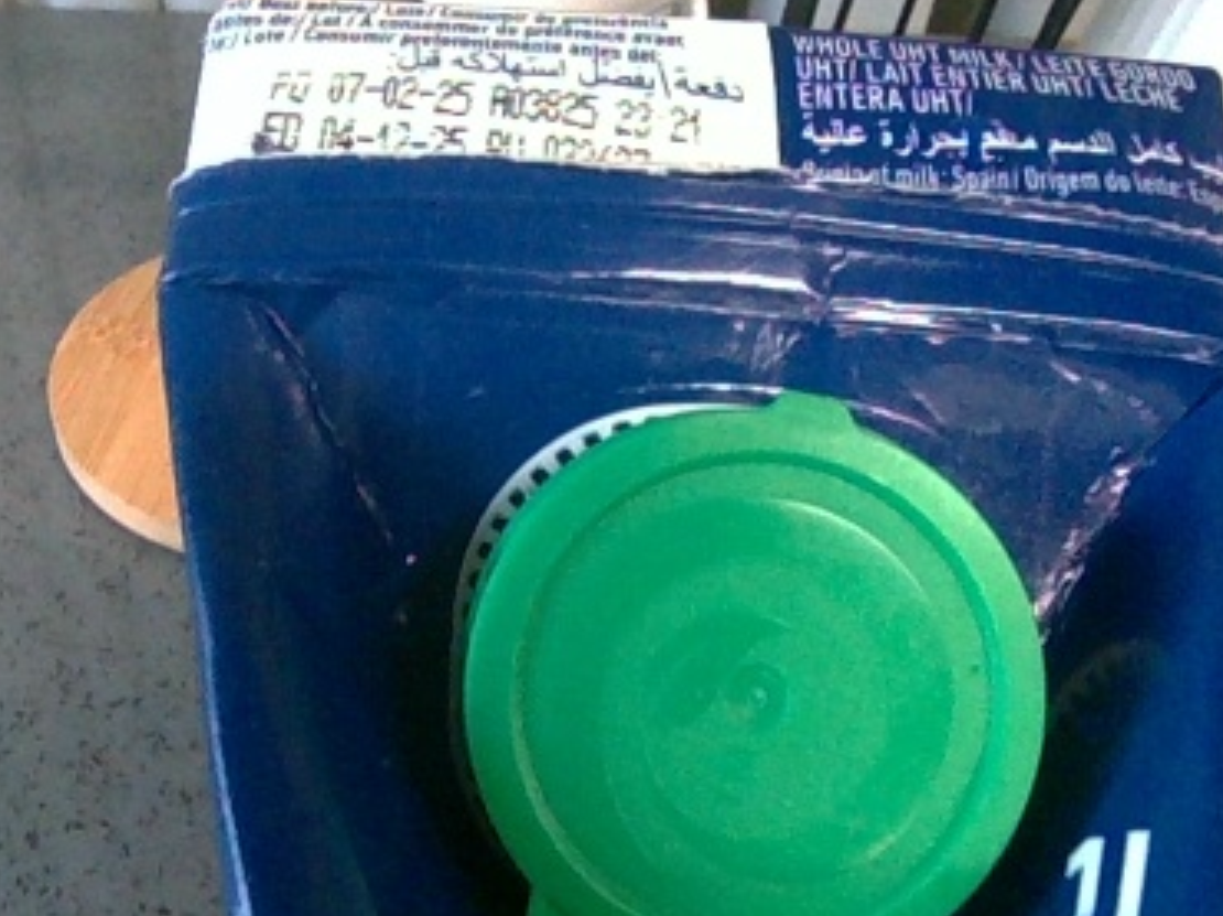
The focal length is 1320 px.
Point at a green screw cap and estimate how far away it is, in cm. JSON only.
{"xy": [755, 663], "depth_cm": 7.1}
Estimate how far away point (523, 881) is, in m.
0.077
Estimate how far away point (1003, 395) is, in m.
0.083
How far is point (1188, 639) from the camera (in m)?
0.075
